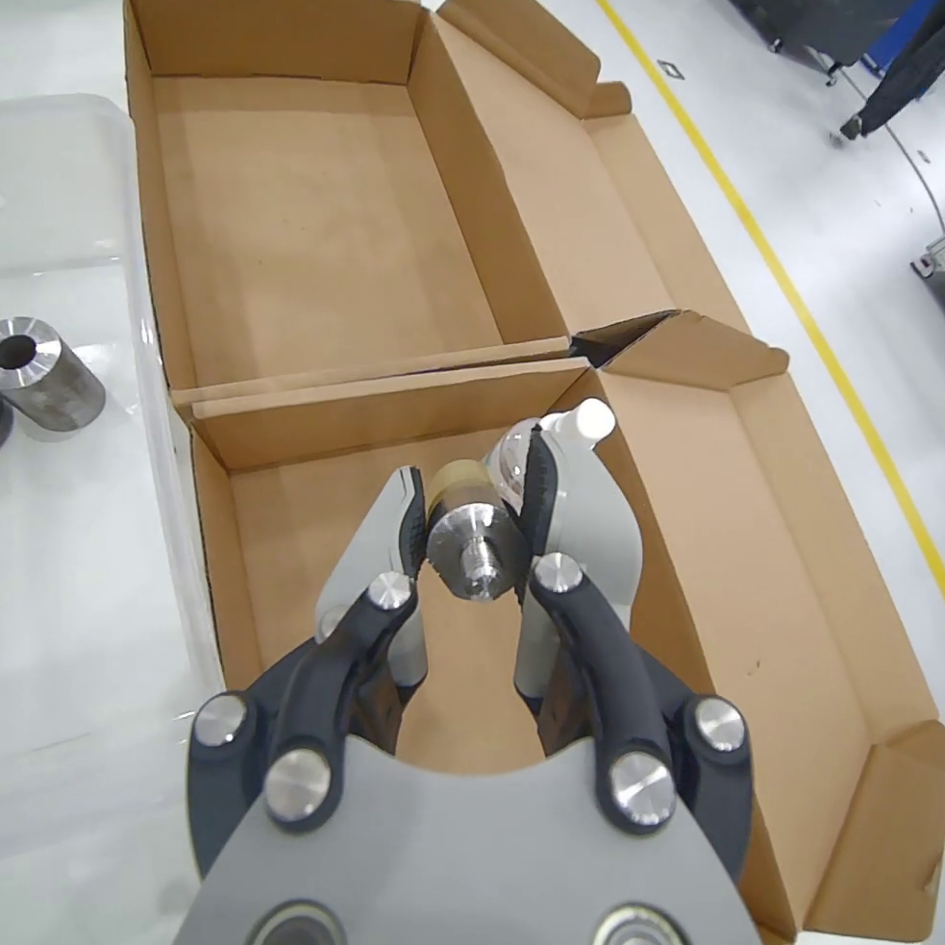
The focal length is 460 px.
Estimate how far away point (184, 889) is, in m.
0.19
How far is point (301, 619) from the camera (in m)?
0.24
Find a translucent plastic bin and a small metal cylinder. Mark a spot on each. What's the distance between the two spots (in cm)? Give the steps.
Translucent plastic bin: pixel (56, 662), depth ≈ 20.7 cm
Small metal cylinder: pixel (21, 356), depth ≈ 20.4 cm
Difference across the image ≈ 14.8 cm
Depth difference = 20.7 - 20.4 = 0.3 cm
Distance = √(difference across the image² + depth difference²) = √(14.8² + 0.3²) = 14.8 cm
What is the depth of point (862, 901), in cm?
21.3
